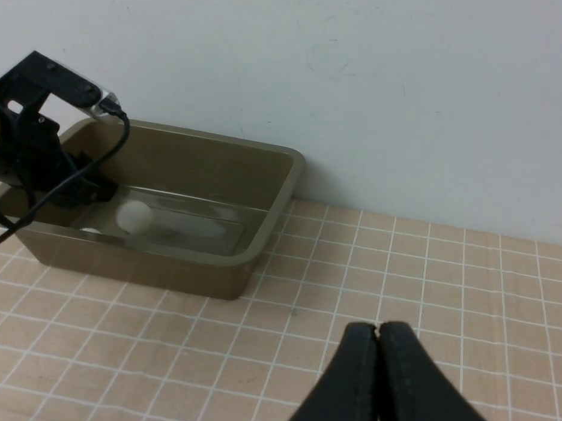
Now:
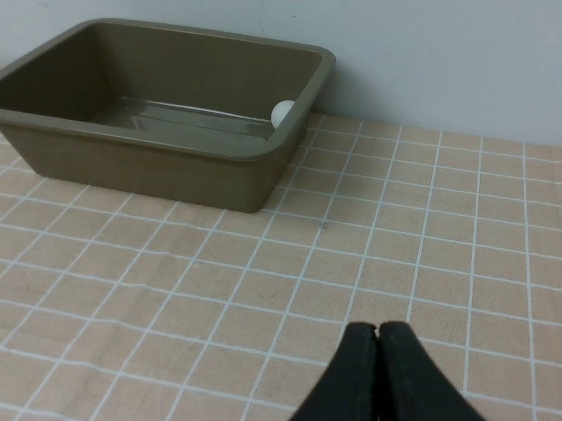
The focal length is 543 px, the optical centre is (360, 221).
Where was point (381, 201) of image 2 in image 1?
[342, 288]
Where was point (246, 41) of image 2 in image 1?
[227, 142]
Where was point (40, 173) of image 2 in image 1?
[43, 262]
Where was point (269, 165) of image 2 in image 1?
[248, 265]
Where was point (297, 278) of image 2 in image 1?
[270, 364]
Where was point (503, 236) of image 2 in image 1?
[443, 321]
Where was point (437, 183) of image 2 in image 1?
[390, 269]
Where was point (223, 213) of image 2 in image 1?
[207, 301]
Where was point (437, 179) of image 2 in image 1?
[390, 265]
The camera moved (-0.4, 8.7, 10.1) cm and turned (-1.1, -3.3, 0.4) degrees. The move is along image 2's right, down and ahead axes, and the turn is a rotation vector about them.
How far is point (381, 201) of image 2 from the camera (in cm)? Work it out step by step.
In image 1: (342, 288)
Lens distortion: small
Corrected for the turn = (342, 288) rotated by (1.1, 3.3, -0.4) degrees = (374, 277)
Parallax in y = 277 - 201 = 76 px
Pixels from centre = 277 - 221 = 56 px
Depth = (focal length × move down - pixels from centre × move ahead) / parallax = (543 × 8.7 - 56 × 10.1) / 76 = (4724.1 - 565.6) / 76 = 4158.5 / 76 = 54.7 cm
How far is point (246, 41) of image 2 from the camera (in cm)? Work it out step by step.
In image 1: (227, 142)
Lens distortion: small
Corrected for the turn = (227, 142) rotated by (1.1, 3.3, -0.4) degrees = (259, 133)
Parallax in y = 133 - 41 = 92 px
Pixels from centre = 133 - 221 = -88 px
Depth = (focal length × move down - pixels from centre × move ahead) / parallax = (543 × 8.7 - (-88) × 10.1) / 92 = (4724.1 - (-888.8)) / 92 = 5612.9 / 92 = 61.0 cm
